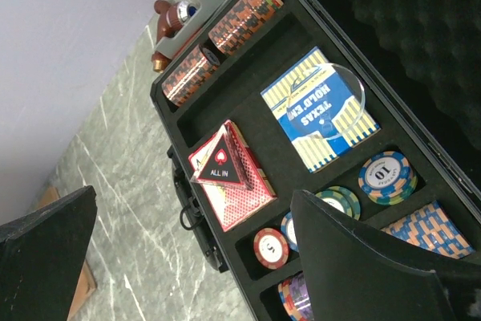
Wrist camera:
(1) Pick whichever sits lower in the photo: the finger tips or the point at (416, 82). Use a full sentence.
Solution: The finger tips are lower in the photo.
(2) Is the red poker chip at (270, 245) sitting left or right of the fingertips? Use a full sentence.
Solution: The lateral correction needed for the red poker chip at (270, 245) is to the right.
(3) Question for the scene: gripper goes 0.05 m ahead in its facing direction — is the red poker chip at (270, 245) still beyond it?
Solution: Yes
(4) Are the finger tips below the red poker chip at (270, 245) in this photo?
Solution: No.
